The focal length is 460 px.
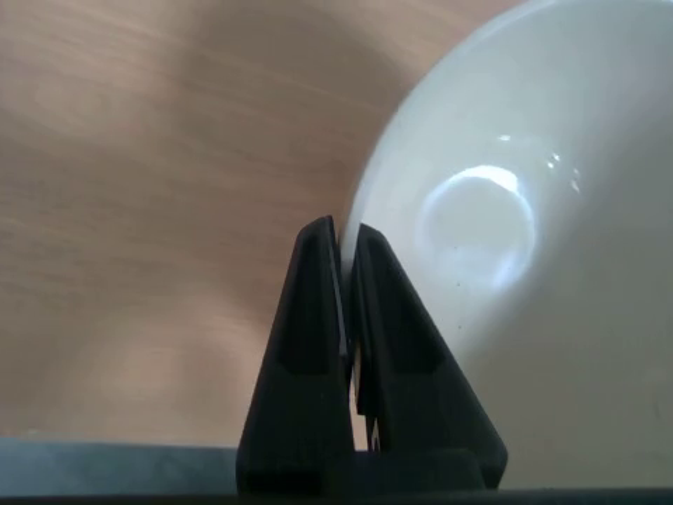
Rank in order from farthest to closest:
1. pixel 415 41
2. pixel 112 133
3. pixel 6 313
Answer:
pixel 415 41 → pixel 112 133 → pixel 6 313

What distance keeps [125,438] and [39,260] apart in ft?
0.190

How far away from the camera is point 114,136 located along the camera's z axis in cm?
15.0

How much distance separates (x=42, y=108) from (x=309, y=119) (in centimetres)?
9.9

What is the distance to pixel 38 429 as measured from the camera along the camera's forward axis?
0.117 metres

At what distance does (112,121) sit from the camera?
0.152 metres

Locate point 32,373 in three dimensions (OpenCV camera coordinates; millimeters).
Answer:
(-84, 33, 119)

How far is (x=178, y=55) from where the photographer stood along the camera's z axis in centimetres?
17.2

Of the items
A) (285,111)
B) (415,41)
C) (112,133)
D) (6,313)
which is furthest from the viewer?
(415,41)

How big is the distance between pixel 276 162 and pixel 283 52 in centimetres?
5.5

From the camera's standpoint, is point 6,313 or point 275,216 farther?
point 275,216

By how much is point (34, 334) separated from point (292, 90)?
0.441 ft

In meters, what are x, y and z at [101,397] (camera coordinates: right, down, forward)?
(-0.067, 0.042, 0.125)

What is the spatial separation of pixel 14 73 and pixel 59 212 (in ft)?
0.164

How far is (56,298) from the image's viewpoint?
0.127m

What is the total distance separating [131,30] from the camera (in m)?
0.166

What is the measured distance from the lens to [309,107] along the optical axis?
0.640ft

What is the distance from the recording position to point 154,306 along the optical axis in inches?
5.52

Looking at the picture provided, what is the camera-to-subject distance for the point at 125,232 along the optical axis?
0.143m

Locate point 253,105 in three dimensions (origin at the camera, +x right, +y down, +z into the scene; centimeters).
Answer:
(-3.4, -5.9, 18.2)

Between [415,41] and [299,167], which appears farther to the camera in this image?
[415,41]

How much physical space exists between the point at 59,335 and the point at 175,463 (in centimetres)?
81.8

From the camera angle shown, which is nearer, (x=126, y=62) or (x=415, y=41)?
(x=126, y=62)
